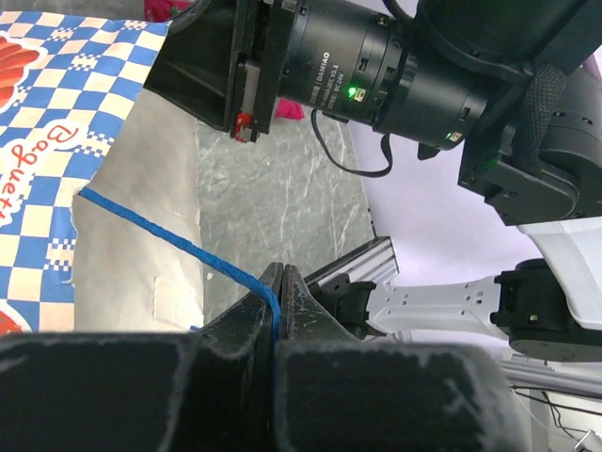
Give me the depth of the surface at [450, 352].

The surface at [450, 352] sits about 34 millimeters away.

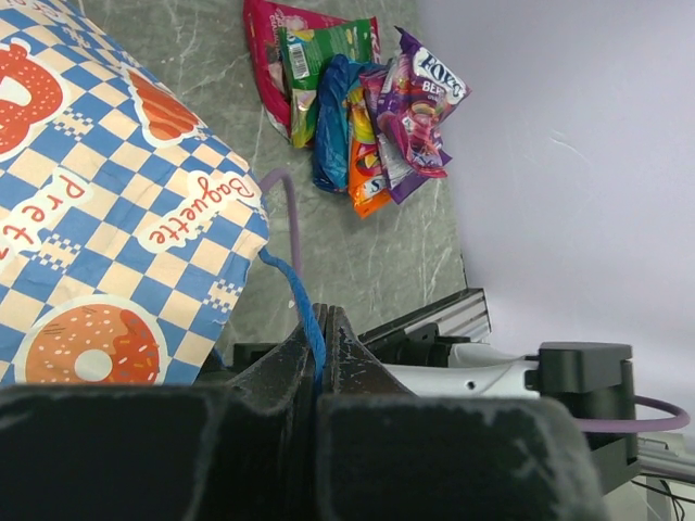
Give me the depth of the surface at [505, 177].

The surface at [505, 177] sits about 802 millimeters away.

